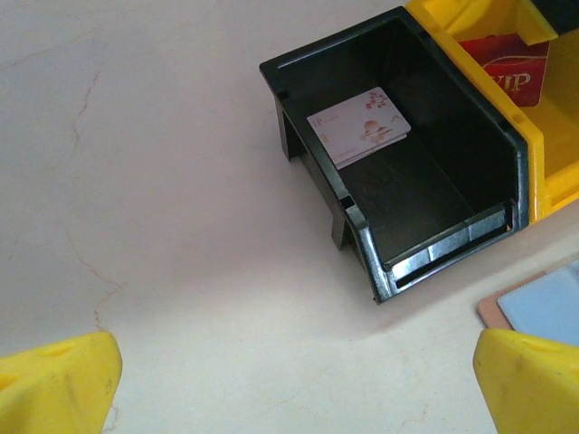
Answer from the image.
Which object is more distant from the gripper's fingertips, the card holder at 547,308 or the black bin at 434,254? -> the card holder
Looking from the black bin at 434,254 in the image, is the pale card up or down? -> up
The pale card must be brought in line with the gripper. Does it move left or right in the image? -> left
